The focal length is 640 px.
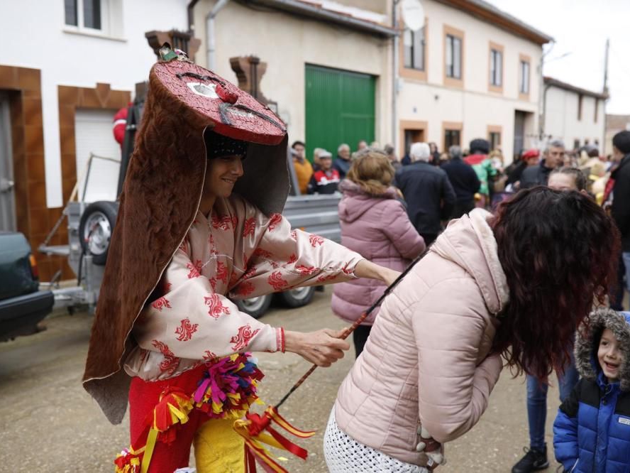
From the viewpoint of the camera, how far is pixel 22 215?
8675 mm

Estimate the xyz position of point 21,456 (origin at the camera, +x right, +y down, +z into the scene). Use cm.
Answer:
(-172, 129, 381)

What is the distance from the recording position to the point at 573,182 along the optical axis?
3563 mm

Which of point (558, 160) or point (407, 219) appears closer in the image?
point (407, 219)

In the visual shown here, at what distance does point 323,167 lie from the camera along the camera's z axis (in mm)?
10859

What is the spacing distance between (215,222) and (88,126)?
7647 mm

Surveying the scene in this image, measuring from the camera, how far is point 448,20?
62.6 feet

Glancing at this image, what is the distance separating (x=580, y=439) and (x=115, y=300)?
1.94m

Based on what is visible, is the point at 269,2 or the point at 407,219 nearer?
the point at 407,219

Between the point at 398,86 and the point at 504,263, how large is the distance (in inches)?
603

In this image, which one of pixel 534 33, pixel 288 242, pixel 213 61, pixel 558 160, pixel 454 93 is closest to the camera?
pixel 288 242

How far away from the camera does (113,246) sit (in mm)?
2237

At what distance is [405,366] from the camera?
182 cm

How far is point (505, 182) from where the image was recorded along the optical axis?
42.2 ft

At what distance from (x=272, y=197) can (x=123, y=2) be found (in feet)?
25.9

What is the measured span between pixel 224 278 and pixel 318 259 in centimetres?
38

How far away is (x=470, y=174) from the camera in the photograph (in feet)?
28.0

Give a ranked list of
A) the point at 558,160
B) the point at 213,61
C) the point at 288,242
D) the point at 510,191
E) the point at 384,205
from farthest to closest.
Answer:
the point at 213,61 > the point at 510,191 > the point at 558,160 > the point at 384,205 > the point at 288,242

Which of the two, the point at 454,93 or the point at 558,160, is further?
the point at 454,93

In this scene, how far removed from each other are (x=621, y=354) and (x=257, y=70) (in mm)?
5761

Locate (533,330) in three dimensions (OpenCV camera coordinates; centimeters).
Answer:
(61, 26, 178)

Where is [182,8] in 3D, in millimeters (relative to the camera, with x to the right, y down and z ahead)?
(-2094, -3601, 10221)

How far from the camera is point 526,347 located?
183cm
